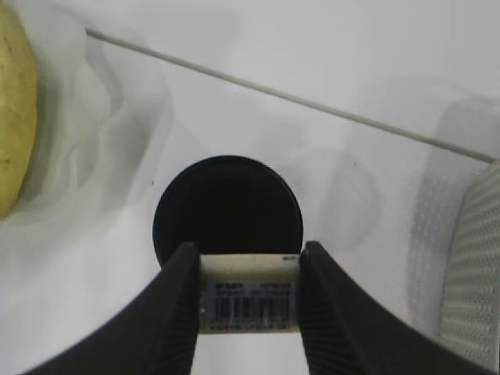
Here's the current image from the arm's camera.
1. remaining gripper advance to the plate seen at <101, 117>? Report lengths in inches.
~7.8 inches
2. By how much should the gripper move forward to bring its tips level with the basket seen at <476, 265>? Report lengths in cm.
~10.1 centimeters
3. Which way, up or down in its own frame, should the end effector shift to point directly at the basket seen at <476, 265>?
down
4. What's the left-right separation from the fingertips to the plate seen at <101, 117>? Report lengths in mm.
left by 112 millimeters
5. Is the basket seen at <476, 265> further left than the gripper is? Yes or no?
no
